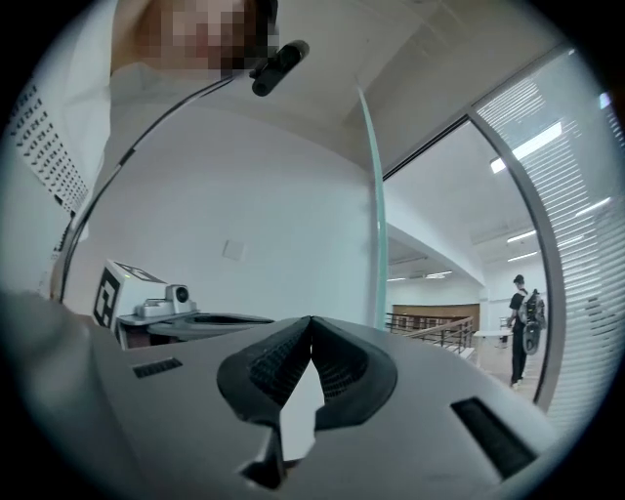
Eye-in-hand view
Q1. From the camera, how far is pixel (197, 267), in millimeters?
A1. about 529 mm

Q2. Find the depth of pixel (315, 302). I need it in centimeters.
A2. about 72.7 cm

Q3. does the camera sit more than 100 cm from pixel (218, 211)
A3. no

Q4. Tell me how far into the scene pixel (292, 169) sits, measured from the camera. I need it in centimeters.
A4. about 76.9 cm

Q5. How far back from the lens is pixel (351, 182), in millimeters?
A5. about 927 mm

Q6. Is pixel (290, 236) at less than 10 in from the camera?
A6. no

